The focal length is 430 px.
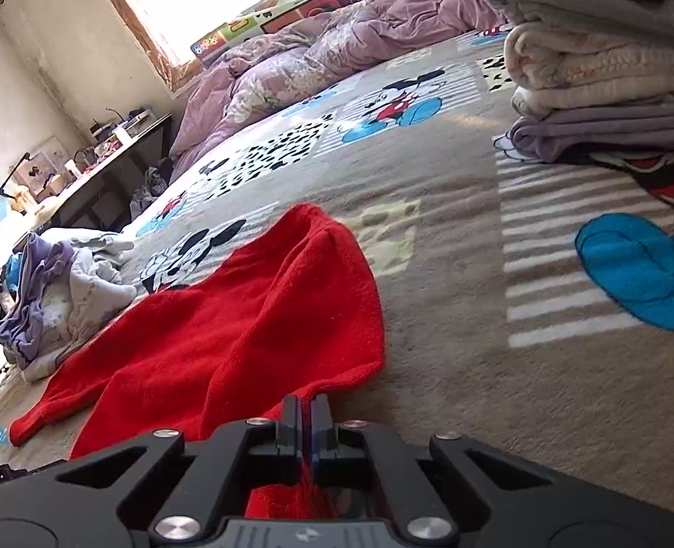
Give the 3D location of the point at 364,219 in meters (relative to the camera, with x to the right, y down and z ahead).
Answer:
(0.030, -0.058, 0.452)

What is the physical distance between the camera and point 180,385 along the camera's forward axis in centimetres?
30.9

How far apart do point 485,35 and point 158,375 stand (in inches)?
45.16

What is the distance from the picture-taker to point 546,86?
342 mm

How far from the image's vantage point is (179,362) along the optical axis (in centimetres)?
34.8

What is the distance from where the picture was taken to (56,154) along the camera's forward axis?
1.95 m

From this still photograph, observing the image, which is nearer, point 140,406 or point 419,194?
point 140,406

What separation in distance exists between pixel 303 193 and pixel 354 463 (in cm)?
53.3

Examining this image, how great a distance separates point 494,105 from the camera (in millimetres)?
547

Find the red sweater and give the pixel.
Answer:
(252, 317)

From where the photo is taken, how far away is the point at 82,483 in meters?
0.06

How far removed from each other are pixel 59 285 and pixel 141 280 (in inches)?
6.36

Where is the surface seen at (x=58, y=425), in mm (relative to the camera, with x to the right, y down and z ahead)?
(-336, 180, 416)

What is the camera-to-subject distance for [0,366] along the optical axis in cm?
111.5

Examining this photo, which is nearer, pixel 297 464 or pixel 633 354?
pixel 297 464

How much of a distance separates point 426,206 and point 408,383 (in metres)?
0.21

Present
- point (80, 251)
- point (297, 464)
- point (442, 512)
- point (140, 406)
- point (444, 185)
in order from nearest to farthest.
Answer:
point (442, 512) → point (297, 464) → point (140, 406) → point (444, 185) → point (80, 251)

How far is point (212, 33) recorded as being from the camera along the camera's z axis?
5.335 ft
